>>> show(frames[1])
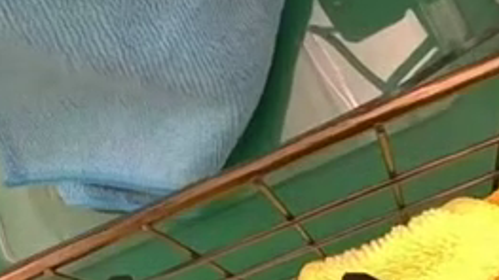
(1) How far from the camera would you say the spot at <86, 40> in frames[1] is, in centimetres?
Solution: 19.6
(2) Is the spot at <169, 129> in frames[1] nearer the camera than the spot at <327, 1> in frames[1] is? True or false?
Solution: True
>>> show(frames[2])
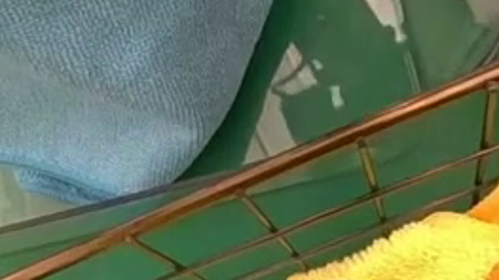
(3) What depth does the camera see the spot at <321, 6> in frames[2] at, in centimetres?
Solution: 27.5
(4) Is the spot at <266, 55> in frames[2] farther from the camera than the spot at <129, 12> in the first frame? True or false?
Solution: True
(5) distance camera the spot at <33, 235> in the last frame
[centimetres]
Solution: 27.9
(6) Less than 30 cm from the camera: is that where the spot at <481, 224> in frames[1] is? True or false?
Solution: True
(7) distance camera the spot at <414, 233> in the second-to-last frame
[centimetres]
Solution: 17.6
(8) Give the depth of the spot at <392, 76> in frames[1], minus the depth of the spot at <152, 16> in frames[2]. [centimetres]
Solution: 6.2
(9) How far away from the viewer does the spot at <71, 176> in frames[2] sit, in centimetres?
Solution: 25.0
